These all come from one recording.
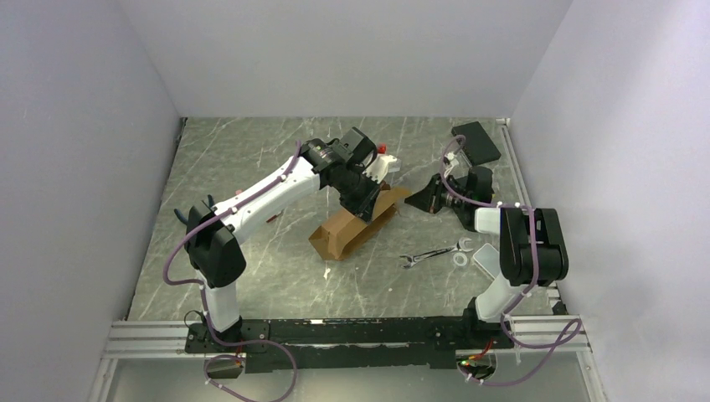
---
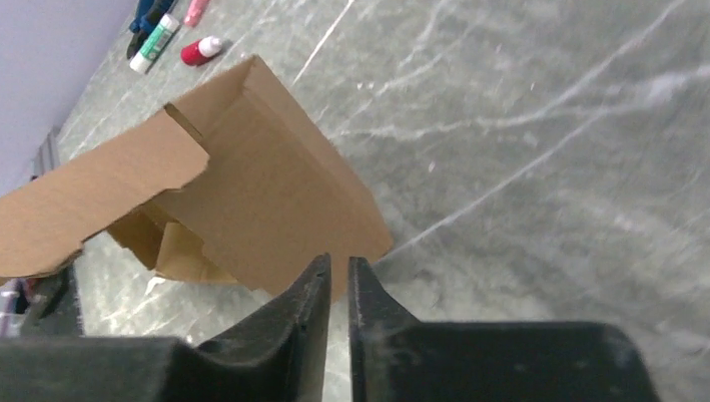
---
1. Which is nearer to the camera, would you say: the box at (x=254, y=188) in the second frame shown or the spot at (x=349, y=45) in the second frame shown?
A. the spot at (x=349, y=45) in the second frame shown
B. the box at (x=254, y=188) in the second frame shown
B
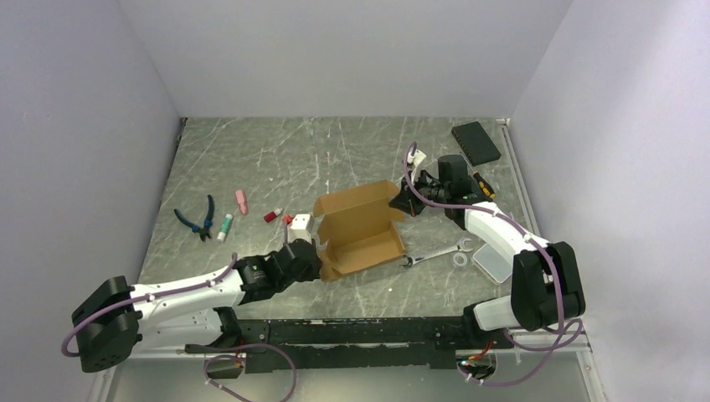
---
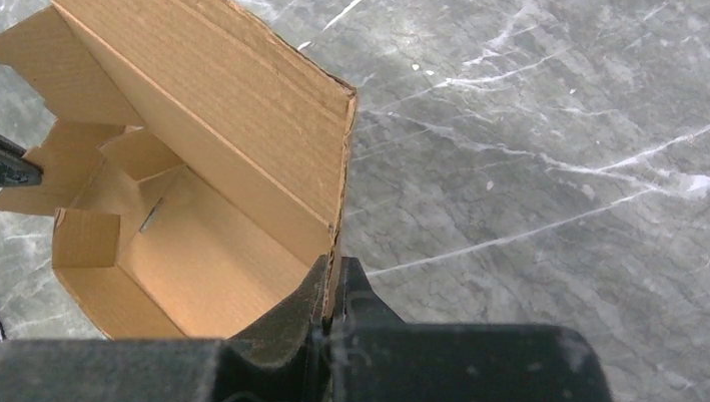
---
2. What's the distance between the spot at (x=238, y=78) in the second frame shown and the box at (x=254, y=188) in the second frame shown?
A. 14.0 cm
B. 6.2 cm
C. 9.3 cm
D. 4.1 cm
D
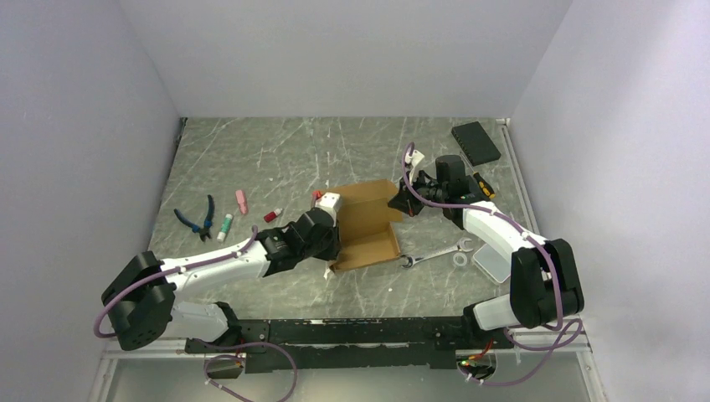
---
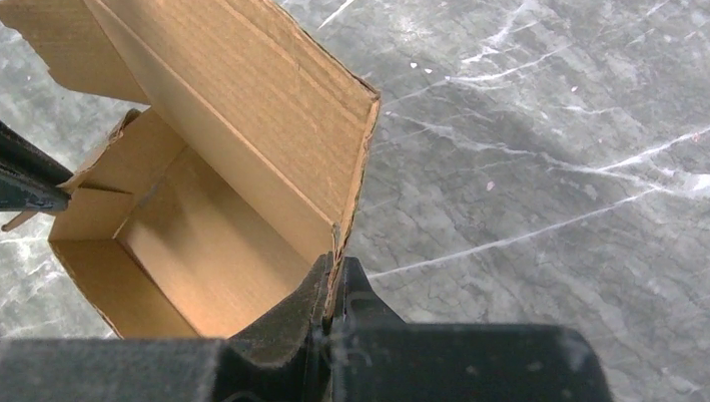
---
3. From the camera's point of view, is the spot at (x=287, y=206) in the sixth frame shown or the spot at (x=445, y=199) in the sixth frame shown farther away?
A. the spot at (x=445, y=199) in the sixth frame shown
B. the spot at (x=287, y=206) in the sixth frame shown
A
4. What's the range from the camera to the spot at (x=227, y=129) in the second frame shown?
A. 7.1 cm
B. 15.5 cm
B
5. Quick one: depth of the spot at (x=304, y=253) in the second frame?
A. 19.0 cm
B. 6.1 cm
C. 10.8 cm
A
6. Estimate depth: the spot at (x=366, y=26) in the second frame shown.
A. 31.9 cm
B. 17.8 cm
A
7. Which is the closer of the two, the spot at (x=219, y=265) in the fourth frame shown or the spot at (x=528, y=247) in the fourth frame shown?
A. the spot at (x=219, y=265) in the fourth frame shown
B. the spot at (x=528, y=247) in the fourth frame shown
B
